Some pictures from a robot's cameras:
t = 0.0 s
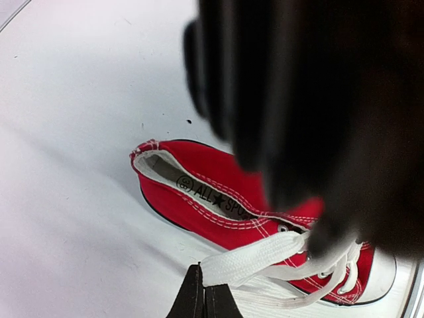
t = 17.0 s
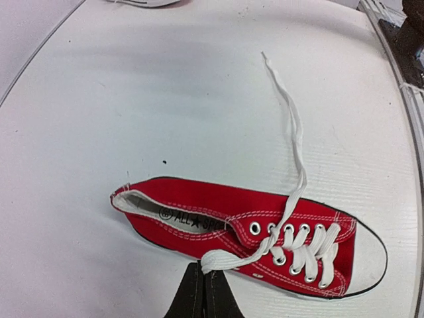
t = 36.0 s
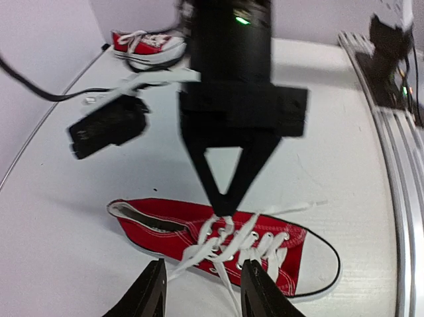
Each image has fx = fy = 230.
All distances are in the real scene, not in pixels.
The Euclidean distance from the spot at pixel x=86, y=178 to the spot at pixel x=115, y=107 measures 26 cm.
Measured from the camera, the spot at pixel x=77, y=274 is 24 cm away.
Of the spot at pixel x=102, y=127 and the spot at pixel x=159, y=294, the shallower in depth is the spot at pixel x=159, y=294.
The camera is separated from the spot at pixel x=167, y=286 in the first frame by 16 cm.
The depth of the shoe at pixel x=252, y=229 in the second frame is 15 cm.
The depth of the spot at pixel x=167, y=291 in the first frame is 16 cm.
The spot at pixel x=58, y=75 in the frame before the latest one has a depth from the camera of 31 cm.
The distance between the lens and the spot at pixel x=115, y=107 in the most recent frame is 12 cm.
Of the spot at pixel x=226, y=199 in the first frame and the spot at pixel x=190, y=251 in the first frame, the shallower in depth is the spot at pixel x=226, y=199 in the first frame.
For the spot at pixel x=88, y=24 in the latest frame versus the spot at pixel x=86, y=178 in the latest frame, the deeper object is the spot at pixel x=88, y=24 in the latest frame.
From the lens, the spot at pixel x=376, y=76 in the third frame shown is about 36 cm away.
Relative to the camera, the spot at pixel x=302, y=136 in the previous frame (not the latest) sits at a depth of 24 cm.
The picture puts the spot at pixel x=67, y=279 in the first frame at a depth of 15 cm.
